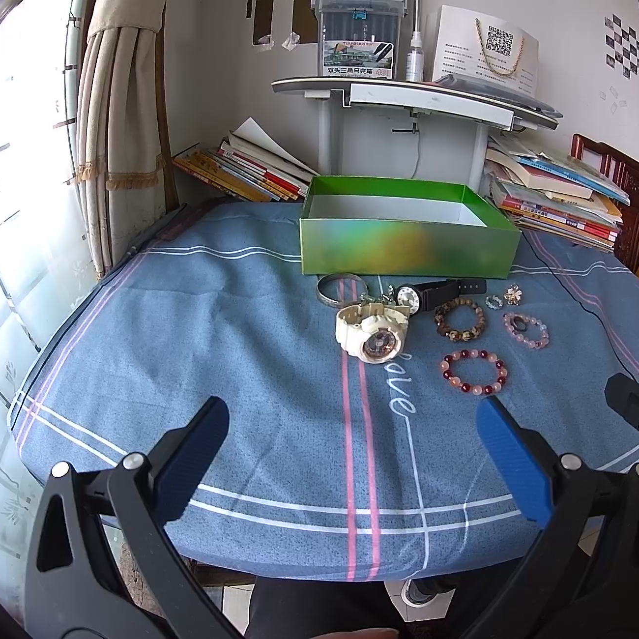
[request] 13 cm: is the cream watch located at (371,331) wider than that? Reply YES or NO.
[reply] NO
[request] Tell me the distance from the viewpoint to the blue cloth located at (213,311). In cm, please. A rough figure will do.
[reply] I'd estimate 30 cm.
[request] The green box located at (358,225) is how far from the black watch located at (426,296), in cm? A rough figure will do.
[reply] Around 11 cm.
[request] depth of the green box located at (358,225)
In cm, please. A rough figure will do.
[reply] I'd say 32 cm.
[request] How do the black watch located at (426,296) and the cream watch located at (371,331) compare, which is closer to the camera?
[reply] The cream watch is nearer the lens.
